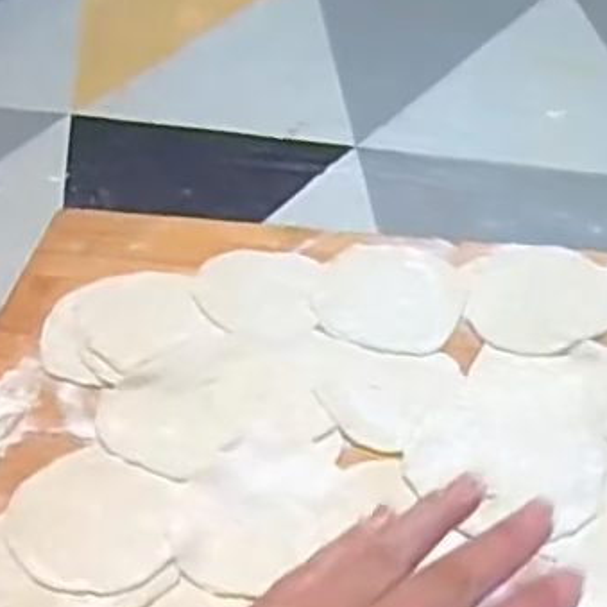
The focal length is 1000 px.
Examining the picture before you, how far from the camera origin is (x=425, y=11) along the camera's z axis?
71.2 centimetres

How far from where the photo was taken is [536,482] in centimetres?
39.3

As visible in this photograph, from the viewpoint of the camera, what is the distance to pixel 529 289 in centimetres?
47.1

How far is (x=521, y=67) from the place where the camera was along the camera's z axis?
648 millimetres

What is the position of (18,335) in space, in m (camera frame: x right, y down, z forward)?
(-0.136, 0.015, 0.475)

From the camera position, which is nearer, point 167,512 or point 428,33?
point 167,512

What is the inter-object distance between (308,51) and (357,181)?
147 mm

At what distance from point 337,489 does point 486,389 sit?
81 mm

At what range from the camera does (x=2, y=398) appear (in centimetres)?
44.7

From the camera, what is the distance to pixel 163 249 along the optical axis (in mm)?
502

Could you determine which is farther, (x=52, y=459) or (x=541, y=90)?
(x=541, y=90)

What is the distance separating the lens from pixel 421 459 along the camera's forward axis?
15.90 inches

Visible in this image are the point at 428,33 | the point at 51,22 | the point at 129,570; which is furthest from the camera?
the point at 51,22

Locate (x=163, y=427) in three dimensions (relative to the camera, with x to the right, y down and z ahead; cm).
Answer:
(-6.0, 5.3, 42.6)

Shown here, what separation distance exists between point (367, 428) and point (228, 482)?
0.063 metres

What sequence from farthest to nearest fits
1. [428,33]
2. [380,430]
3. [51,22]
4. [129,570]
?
1. [51,22]
2. [428,33]
3. [380,430]
4. [129,570]

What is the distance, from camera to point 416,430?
41.5 cm

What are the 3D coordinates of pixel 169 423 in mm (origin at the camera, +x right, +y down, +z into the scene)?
(-58, 52, 427)

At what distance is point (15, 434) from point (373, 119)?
0.297 metres

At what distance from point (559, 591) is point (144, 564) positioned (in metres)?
0.151

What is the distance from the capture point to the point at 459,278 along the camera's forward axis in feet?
1.577

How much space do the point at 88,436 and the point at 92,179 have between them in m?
0.212

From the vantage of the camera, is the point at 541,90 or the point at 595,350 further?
the point at 541,90
